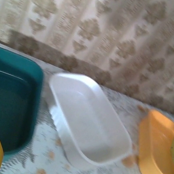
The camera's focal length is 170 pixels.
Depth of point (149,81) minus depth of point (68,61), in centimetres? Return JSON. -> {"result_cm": 9.0}
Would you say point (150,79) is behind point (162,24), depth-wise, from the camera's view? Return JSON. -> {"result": true}
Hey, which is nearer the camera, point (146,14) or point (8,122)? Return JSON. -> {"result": "point (8,122)"}
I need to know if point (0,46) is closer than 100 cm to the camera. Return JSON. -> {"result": true}
